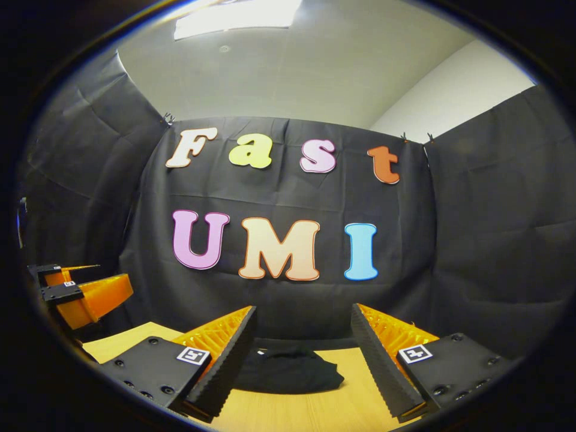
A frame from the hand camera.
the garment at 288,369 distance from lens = 0.433 m
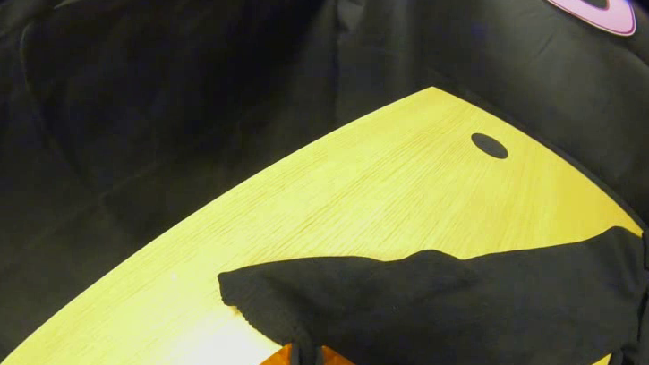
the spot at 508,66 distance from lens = 0.454 m
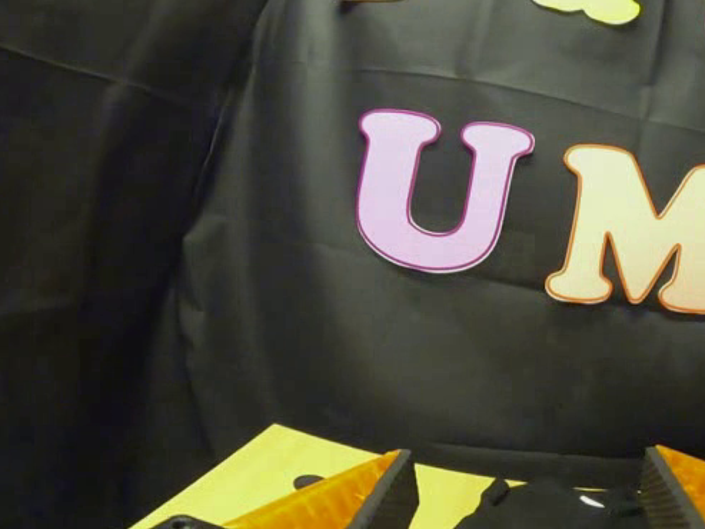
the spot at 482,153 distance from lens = 0.671 m
